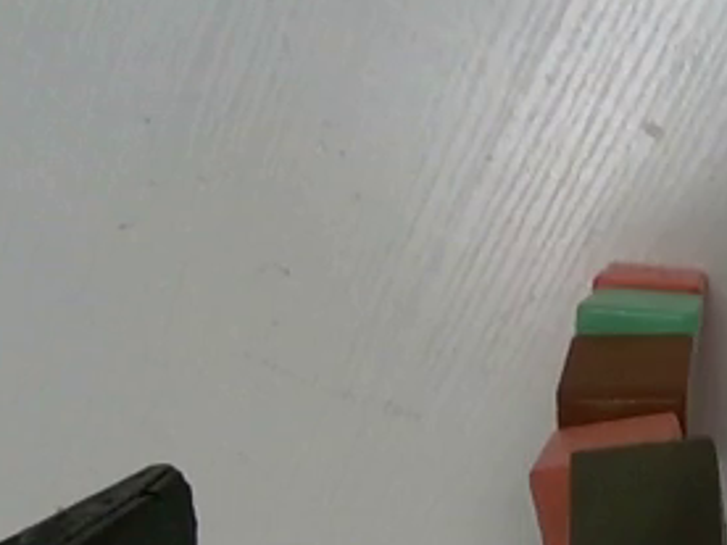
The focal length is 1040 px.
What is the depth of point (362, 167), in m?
0.323
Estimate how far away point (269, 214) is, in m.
0.333
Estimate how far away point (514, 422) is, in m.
0.331
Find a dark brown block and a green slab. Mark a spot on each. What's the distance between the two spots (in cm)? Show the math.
Dark brown block: at (649, 538), depth ≈ 19.8 cm
Green slab: at (615, 314), depth ≈ 25.5 cm
Offset in the image plane ≈ 4.6 cm
Depth offset = 25.5 − 19.8 = 5.7 cm
Distance = √(offset in the image plane² + depth offset²) = √(4.6² + 5.7²) = 7.3 cm
